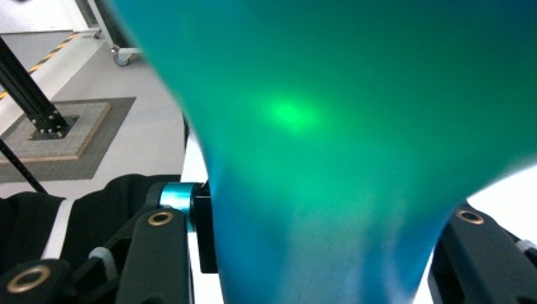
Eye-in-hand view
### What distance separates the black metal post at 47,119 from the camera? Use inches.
48.3 inches

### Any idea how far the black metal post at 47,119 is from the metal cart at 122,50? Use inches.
24.6 inches

